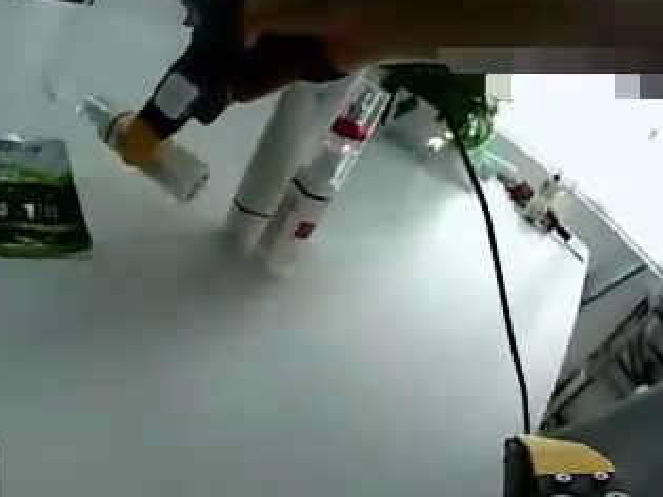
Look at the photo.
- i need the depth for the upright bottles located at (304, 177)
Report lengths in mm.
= 318
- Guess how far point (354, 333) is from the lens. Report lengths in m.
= 0.358
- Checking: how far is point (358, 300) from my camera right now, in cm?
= 40.1
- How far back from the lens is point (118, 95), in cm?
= 48.7
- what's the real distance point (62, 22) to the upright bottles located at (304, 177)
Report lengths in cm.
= 68.3
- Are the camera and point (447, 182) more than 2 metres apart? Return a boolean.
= False
